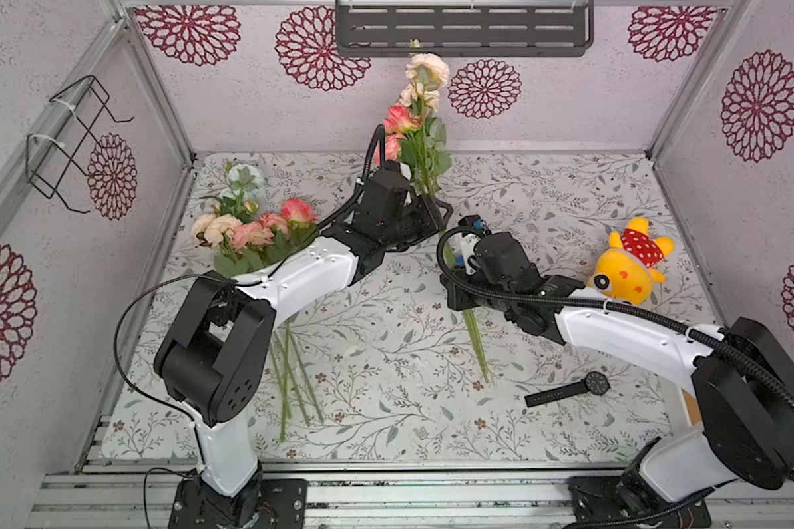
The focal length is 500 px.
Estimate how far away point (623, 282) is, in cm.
93.1
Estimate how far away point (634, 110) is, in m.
1.188
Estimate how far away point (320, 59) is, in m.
1.081
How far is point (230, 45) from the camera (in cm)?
104.5
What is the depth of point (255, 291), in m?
0.519
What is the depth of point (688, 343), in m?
0.489
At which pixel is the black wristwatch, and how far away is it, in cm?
(596, 382), 87.3 cm
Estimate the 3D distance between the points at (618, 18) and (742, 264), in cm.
55.1
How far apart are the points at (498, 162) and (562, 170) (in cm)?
15.3
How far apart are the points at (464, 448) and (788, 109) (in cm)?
81.2
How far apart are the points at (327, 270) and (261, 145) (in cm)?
73.6
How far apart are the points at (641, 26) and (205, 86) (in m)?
0.949
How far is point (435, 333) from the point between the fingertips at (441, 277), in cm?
12.5
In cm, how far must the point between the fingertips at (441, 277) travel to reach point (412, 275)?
14.9
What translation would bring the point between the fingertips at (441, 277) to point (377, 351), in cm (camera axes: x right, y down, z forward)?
-11.6, 14.2, 3.4
